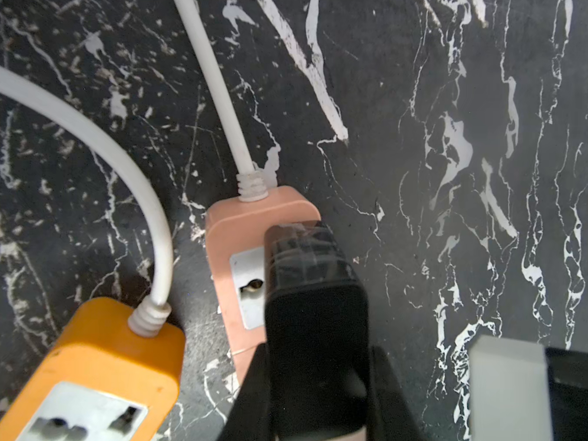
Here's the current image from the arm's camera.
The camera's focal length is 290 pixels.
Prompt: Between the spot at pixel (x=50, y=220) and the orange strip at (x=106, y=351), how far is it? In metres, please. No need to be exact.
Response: I get 0.05m.

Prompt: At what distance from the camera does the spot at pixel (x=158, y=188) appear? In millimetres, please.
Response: I'd say 134mm.

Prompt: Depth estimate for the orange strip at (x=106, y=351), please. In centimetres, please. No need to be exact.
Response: The depth is 12cm.

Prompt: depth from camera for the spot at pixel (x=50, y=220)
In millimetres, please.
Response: Maybe 126mm.

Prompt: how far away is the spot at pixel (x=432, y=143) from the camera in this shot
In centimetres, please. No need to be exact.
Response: Approximately 17cm.

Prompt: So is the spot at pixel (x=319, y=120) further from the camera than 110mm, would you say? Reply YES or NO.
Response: YES

